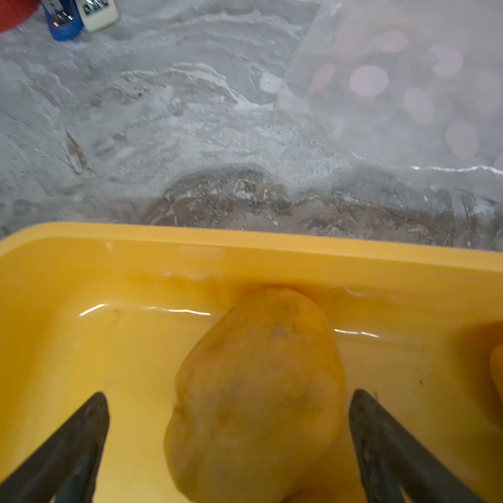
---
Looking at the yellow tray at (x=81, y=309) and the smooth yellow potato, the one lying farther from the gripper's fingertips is the yellow tray.
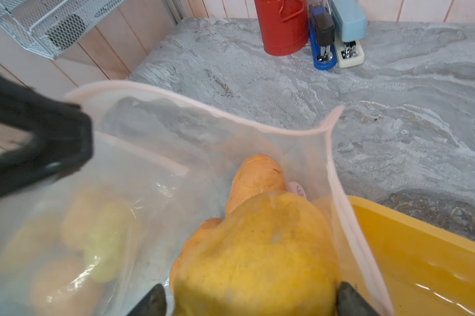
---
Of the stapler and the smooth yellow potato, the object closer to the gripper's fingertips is the smooth yellow potato.
